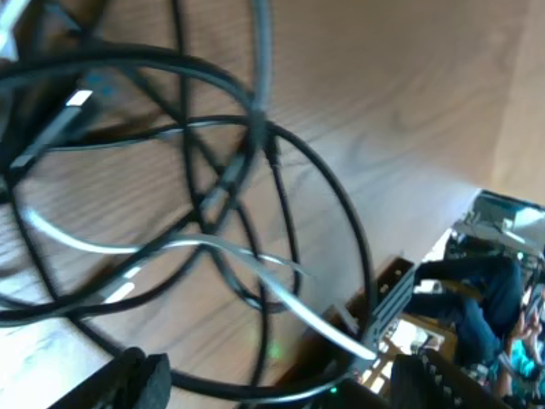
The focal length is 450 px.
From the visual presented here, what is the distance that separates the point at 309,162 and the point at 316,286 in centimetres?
12.5

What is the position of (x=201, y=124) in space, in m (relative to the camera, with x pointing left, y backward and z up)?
(0.037, -0.232, 0.041)

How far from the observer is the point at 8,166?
16.3cm

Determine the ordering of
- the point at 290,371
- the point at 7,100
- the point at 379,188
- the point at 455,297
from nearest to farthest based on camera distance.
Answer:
the point at 7,100 < the point at 290,371 < the point at 379,188 < the point at 455,297

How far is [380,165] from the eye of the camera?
0.422 meters

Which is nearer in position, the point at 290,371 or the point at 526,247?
the point at 290,371

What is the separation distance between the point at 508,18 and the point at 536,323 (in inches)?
77.28

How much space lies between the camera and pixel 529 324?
2037mm

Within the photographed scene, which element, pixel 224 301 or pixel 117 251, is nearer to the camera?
pixel 117 251

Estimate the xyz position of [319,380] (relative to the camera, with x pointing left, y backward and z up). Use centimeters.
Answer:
(-4.5, -42.6, -17.1)

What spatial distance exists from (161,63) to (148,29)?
15mm

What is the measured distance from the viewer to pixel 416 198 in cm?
53.0

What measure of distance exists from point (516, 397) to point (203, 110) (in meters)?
2.038

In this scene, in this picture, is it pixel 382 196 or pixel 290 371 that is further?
pixel 382 196

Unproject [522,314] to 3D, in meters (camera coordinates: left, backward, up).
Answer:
(-1.116, -1.945, -0.494)

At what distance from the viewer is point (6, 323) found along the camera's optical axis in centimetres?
17.9

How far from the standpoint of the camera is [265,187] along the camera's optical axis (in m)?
0.294

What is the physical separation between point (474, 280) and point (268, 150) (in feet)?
6.228

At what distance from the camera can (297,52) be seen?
0.905 ft

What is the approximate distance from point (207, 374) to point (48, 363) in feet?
0.416

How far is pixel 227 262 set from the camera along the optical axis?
286 mm

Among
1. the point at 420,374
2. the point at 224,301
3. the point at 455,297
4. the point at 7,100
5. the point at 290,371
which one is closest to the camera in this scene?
the point at 420,374

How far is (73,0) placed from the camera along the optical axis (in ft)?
0.546
